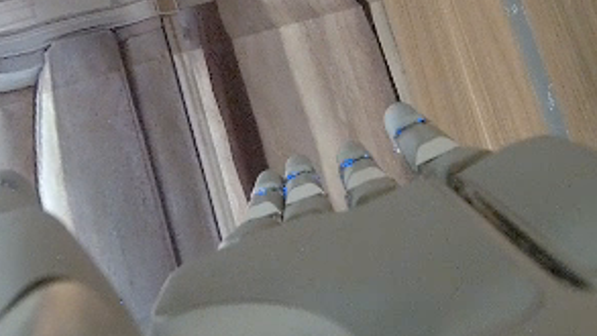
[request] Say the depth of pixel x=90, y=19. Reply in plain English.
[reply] Pixel x=90, y=19 sits 45.4cm from the camera.
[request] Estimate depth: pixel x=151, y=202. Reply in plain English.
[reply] In this image, the depth of pixel x=151, y=202 is roughly 45.3cm.
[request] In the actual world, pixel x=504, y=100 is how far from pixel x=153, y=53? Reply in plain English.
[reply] The 3D distance between pixel x=504, y=100 and pixel x=153, y=53 comes to 32.8cm.
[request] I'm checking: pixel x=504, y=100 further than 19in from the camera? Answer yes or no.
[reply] No
